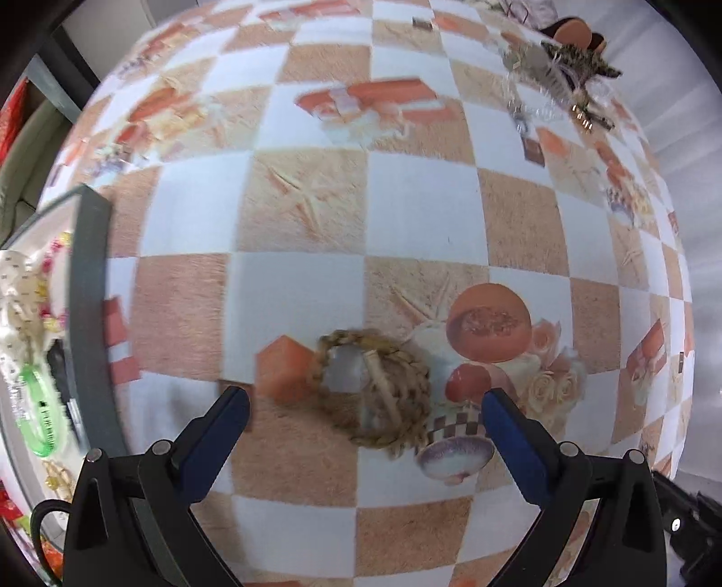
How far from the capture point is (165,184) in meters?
0.086

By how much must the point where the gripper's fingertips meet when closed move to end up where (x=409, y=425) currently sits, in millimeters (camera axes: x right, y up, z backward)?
(16, -6, 41)

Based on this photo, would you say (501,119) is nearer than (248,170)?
No

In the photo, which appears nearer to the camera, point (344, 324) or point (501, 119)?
point (344, 324)

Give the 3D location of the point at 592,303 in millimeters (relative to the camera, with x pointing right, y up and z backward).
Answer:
(122, 3, -112)

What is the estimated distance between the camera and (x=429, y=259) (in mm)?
98

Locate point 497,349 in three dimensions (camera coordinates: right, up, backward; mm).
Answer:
(52, -16, -99)

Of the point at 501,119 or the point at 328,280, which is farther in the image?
the point at 501,119

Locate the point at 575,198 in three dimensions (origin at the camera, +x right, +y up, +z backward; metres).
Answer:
(0.125, 0.065, -0.120)

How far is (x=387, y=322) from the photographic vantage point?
93mm

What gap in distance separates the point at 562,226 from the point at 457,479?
0.428ft

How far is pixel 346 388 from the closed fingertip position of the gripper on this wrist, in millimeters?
43

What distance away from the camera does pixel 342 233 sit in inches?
3.71

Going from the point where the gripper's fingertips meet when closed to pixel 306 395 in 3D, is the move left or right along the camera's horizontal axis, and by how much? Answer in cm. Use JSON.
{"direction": "left", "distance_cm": 1.8}

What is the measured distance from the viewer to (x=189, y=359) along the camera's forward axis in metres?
0.081

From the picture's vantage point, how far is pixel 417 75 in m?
0.113

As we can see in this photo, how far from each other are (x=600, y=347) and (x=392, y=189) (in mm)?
135

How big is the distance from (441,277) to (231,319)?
7.5 centimetres

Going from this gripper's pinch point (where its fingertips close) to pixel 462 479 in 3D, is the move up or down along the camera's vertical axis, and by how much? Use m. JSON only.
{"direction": "down", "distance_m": 0.033}

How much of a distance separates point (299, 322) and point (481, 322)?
0.066 meters

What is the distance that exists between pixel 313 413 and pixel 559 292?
0.389ft

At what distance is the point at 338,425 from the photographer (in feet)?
0.284

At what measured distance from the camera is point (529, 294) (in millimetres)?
104

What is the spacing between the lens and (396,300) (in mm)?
94

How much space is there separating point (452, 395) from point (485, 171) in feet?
0.324
